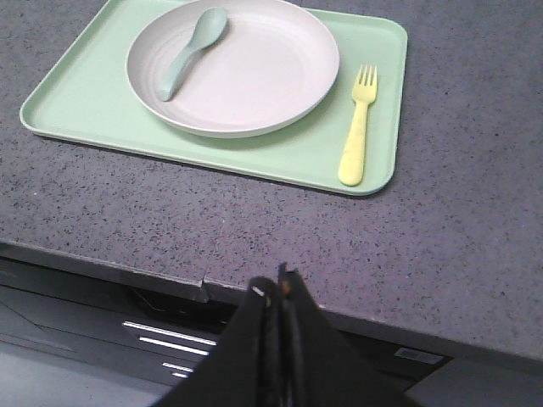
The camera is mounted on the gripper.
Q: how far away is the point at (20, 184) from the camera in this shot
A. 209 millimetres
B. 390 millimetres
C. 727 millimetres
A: B
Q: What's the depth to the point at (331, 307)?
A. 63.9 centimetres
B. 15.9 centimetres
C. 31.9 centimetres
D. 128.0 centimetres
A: C
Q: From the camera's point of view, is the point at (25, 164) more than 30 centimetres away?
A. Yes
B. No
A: A
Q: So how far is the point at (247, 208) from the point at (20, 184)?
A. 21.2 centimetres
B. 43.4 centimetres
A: A
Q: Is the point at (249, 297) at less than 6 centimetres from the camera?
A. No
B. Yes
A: A
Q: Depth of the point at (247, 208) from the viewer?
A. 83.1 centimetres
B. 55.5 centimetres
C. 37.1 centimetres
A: C
